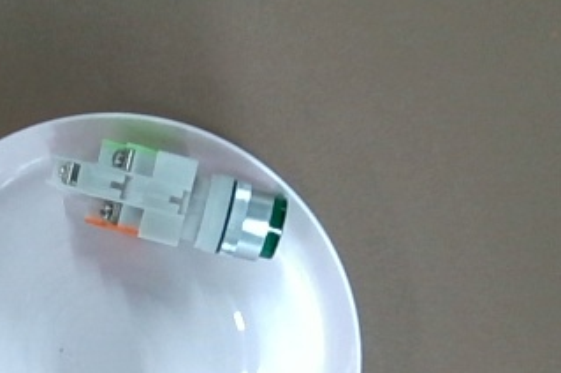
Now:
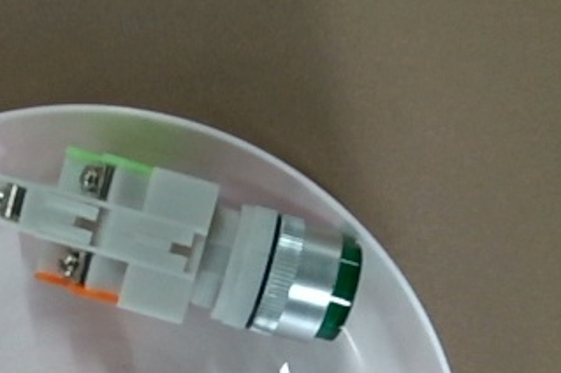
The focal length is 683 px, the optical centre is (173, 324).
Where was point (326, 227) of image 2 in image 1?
[264, 187]
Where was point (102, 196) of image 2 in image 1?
[127, 168]
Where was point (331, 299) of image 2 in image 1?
[268, 230]
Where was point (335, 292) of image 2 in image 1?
[270, 225]
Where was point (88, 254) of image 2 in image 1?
[120, 204]
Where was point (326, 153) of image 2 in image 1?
[266, 141]
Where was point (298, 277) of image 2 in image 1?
[247, 216]
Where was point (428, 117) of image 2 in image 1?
[331, 117]
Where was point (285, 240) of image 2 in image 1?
[239, 194]
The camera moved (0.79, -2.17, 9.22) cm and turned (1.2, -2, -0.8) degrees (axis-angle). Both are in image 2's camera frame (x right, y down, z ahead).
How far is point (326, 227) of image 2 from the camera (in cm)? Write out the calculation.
Match in image 1: (264, 187)
Lens distortion: small
Without the rotation = (264, 187) rotated by (-1.2, 2, 0.8) degrees = (290, 203)
Shift in x = 290 − 326 = -36 px
Pixels from centre = 290 − 173 = 117 px
Depth = (focal length × move right − pixels from centre × move ahead) ÷ shift = (683 × 0.79 − 117 × 9.22) ÷ (-36) = (539.57 − 1078.74) ÷ (-36) = -539.17 ÷ (-36) = 15.0 cm
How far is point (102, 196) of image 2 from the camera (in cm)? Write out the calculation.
Match in image 1: (127, 168)
Lens distortion: small
Without the rotation = (127, 168) rotated by (-1.2, 2, 0.8) degrees = (153, 183)
Shift in x = 153 − 102 = 51 px
Pixels from centre = 153 − 173 = -20 px
Depth = (focal length × move right − pixels from centre × move ahead) ÷ shift = (683 × 0.79 − (-20) × 9.22) ÷ 51 = (539.57 − (-184.4)) ÷ 51 = 723.97 ÷ 51 = 14.2 cm
